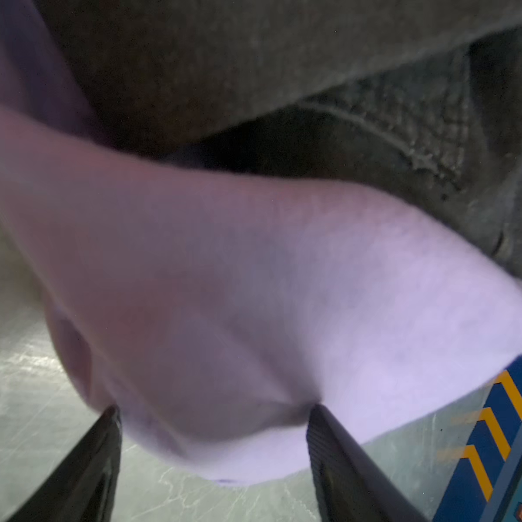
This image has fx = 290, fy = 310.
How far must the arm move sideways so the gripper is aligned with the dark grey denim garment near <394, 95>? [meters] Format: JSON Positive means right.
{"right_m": 0.042}
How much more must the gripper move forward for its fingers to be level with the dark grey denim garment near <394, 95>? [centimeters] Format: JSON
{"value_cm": 1.5}
